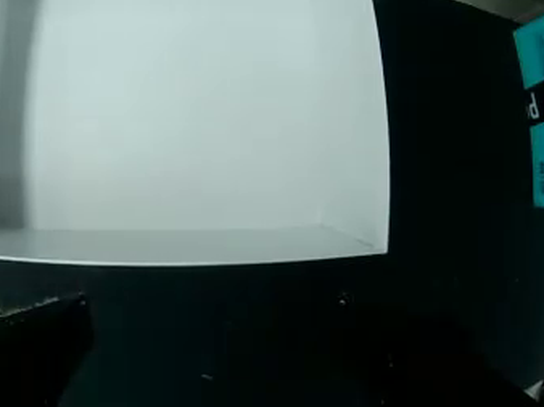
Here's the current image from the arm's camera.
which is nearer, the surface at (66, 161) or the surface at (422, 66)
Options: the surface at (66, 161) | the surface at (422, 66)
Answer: the surface at (66, 161)
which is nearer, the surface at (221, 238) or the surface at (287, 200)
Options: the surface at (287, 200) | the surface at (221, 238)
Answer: the surface at (221, 238)
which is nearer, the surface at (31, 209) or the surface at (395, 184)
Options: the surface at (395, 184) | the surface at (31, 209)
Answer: the surface at (31, 209)
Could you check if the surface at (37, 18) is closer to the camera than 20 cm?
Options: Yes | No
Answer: No
